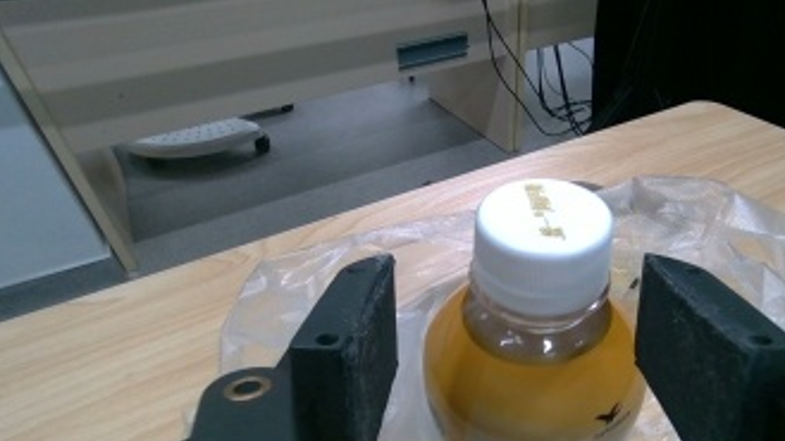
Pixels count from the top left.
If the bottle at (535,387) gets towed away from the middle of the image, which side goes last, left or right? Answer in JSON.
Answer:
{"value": "left"}
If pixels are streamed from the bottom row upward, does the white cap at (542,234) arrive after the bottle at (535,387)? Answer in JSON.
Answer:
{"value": "yes"}
